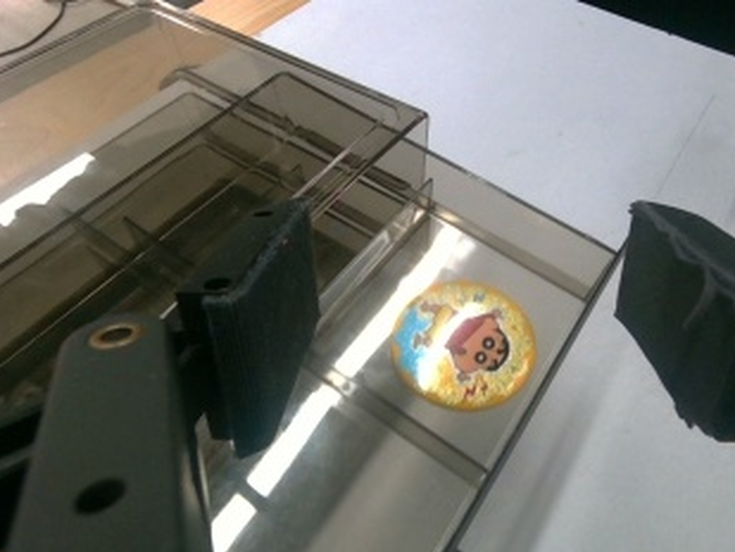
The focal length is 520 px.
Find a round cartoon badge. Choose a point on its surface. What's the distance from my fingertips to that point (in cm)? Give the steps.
Where the fingertips would meet: pixel (458, 263), depth ≈ 10.8 cm
Round cartoon badge: pixel (462, 346), depth ≈ 15.7 cm
Forward = object depth - fingertip depth = 15.7 - 10.8 = 4.9 cm
Right of the fingertips ≈ 0.4 cm
Down from the fingertips ≈ 2.3 cm
Straight-line distance = √(forward² + right² + down²) = √(4.9² + 0.4² + 2.3²) = 5.4 cm
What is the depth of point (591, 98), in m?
0.352
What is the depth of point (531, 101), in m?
0.347
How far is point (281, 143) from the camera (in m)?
0.220
